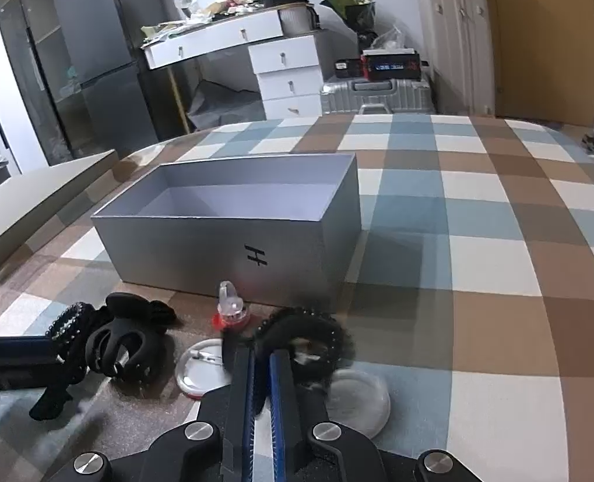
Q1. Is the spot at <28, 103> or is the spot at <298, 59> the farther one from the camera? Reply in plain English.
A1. The spot at <28, 103> is farther.

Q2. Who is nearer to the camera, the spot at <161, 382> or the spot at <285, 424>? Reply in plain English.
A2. The spot at <285, 424>.

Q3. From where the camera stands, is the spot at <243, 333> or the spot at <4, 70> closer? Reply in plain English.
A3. The spot at <243, 333> is nearer.

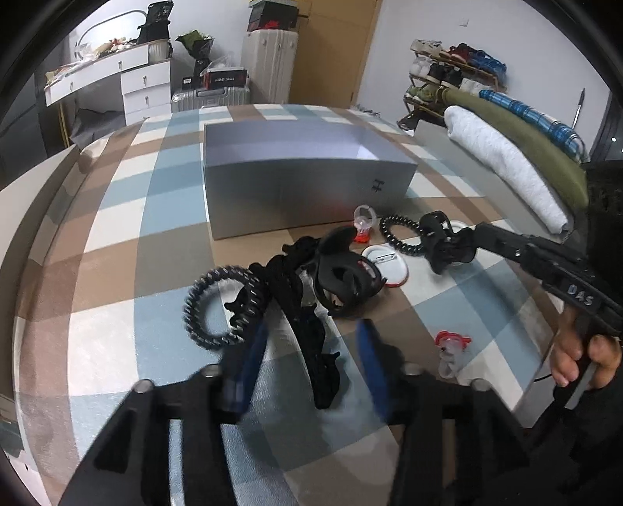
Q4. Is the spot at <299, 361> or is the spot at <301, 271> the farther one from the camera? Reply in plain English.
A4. The spot at <301, 271> is farther.

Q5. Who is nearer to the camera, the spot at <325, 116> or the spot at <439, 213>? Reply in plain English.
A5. The spot at <439, 213>.

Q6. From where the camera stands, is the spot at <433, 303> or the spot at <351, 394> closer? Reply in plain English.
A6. The spot at <351, 394> is nearer.

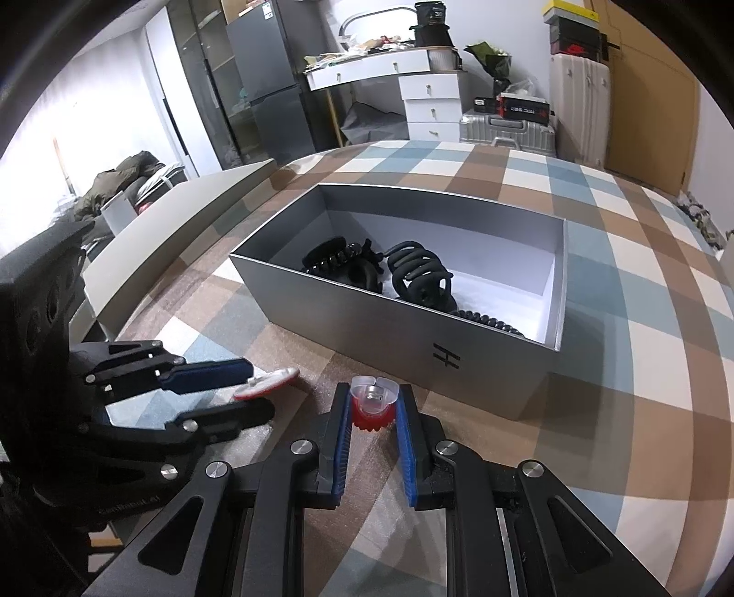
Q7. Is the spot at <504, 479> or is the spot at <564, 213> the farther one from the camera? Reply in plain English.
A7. The spot at <564, 213> is farther.

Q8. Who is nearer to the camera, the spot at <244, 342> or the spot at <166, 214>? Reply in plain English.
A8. The spot at <244, 342>.

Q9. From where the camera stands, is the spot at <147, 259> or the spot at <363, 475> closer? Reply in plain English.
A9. The spot at <363, 475> is nearer.

